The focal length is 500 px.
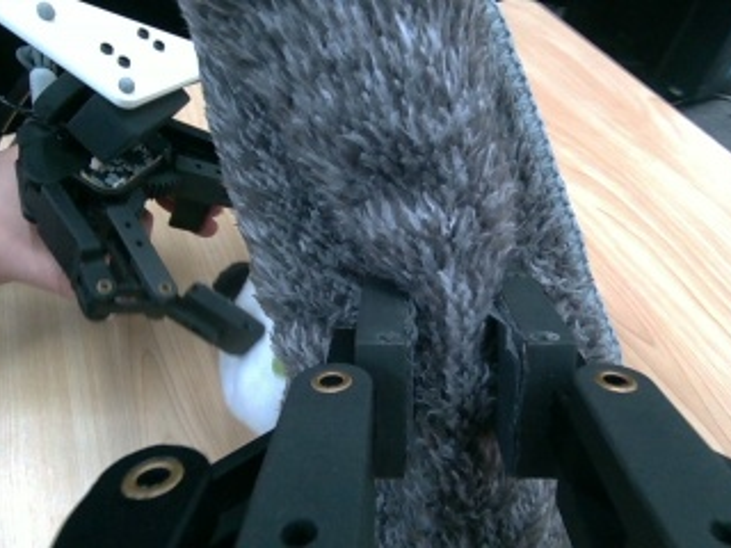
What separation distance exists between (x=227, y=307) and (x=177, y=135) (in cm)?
8.7

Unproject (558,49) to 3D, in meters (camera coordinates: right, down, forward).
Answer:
(0.194, -0.226, 0.483)

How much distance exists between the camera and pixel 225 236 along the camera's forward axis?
366mm

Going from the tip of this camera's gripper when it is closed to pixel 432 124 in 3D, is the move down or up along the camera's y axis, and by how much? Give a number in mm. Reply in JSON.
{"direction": "up", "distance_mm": 35}

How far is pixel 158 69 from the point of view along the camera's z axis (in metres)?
0.200

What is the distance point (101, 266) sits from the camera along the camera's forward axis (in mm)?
203

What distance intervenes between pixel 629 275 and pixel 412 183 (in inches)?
11.63

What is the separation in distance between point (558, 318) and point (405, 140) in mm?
40

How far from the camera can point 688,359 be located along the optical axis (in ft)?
0.950

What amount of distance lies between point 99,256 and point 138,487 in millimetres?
168

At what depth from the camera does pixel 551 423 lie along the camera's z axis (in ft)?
0.250

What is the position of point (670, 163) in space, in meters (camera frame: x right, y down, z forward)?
(0.249, -0.091, 0.385)

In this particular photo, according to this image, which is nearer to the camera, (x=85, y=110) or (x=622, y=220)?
(x=85, y=110)

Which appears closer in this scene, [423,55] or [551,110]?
[423,55]

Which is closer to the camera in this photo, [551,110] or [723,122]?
[551,110]

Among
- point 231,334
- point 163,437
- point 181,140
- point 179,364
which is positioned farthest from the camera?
point 179,364

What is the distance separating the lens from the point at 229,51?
0.092m

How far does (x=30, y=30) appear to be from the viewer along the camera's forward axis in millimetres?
179

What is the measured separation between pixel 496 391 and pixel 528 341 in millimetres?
15

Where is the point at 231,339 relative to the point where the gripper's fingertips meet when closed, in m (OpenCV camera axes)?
(-0.076, 0.020, 0.113)

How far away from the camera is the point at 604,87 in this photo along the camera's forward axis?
0.446 meters

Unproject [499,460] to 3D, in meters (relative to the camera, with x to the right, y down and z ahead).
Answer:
(0.023, 0.033, 0.085)

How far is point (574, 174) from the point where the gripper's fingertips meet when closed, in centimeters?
32.2

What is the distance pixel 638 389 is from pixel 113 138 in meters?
0.200

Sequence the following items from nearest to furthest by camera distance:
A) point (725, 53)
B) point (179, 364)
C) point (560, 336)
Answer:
point (560, 336) < point (179, 364) < point (725, 53)

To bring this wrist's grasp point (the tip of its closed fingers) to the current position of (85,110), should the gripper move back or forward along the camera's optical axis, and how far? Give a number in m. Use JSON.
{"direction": "forward", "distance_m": 0.084}

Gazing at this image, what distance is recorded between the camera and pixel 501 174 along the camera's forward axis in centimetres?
9.1
